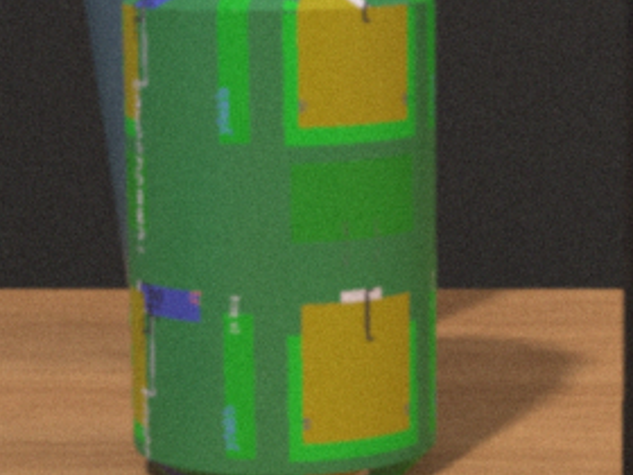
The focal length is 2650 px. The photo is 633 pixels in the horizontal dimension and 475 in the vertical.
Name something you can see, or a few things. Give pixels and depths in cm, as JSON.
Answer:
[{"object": "jar", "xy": [281, 191], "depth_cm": 49.5}]

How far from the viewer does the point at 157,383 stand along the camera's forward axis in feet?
1.68

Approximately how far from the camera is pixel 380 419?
508 mm

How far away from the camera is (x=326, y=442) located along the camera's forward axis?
504mm

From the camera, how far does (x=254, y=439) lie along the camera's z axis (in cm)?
50.3

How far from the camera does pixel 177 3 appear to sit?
1.631 ft
